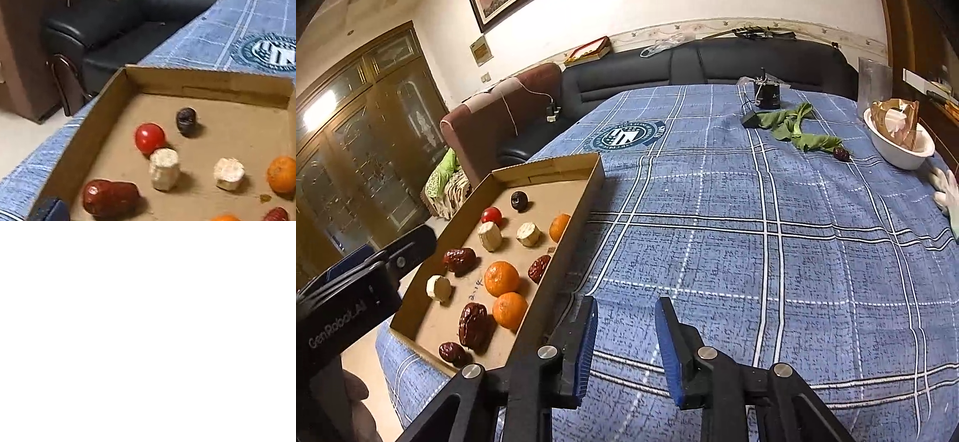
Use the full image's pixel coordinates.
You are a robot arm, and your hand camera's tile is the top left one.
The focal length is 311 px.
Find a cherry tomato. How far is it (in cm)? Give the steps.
Location: (150, 137)
Edges: (135, 145), (163, 130)
Size in the image = √((163 - 135)² + (145 - 130)²) = 32 px
Physical size ≈ 3.0 cm
Distance from the camera = focal length × physical size / size in the image = 311 × 3.0 / 32 = 29.2 cm
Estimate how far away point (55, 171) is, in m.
0.245
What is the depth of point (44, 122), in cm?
164.3
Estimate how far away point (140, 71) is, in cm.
36.9
